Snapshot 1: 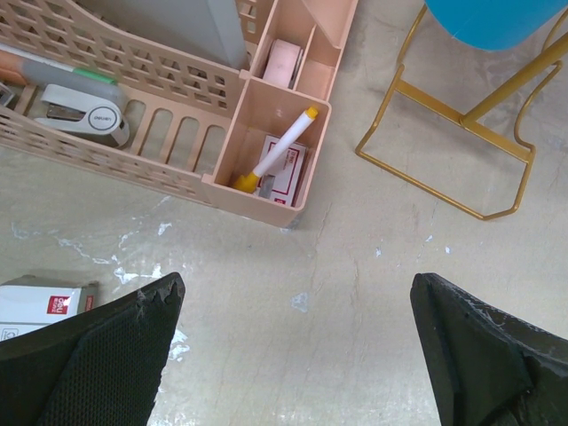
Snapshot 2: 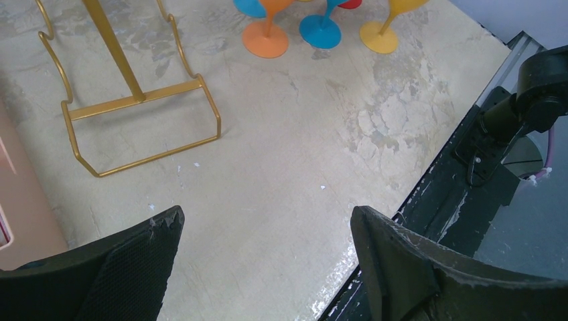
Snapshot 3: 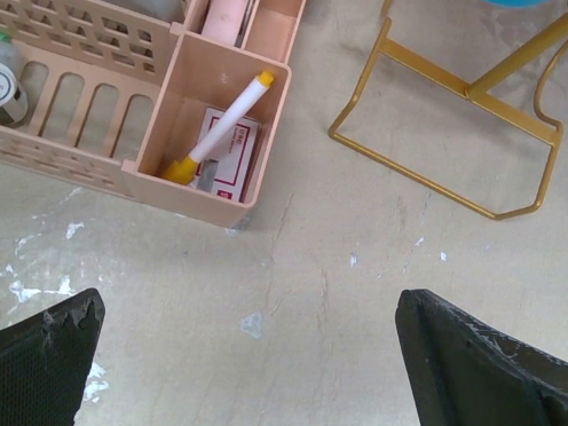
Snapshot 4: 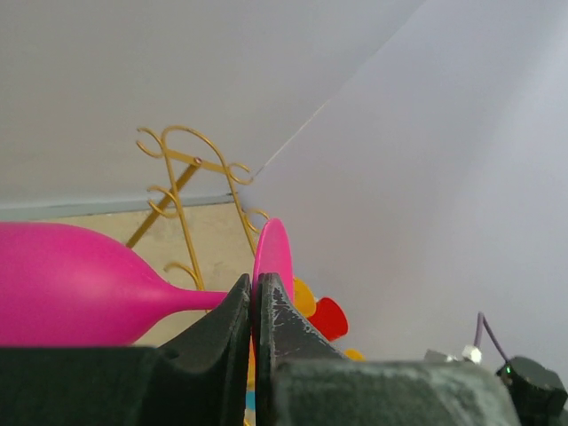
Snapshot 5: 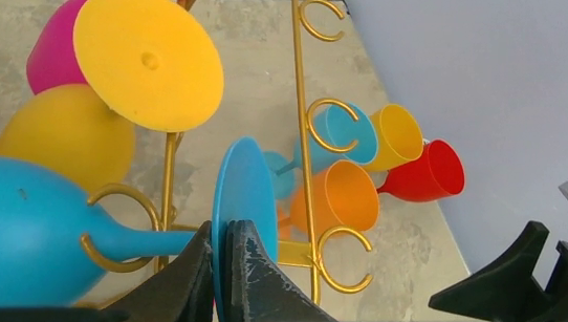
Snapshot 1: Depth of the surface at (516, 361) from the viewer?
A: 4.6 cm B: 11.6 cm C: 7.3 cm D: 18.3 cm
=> C
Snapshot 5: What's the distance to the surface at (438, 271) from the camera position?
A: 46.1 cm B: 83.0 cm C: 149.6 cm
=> B
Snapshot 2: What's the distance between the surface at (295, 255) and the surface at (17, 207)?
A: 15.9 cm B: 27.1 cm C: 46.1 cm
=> B
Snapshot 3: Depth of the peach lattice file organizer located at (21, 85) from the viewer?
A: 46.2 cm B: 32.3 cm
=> B
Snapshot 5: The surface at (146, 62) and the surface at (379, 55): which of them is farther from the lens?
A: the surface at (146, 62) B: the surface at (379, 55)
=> B
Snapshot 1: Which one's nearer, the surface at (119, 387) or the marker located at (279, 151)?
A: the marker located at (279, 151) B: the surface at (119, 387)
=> B
